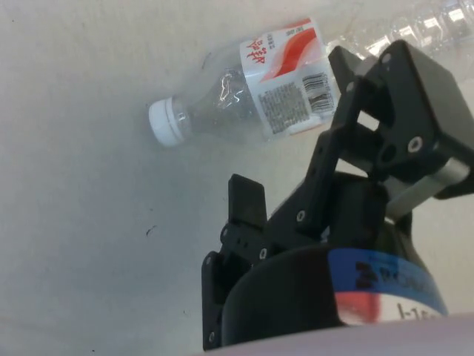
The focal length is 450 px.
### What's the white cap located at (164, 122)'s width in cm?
1.7

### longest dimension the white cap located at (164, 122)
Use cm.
3.1

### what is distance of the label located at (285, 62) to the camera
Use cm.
25.9

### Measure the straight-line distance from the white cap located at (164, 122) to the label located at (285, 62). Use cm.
8.9

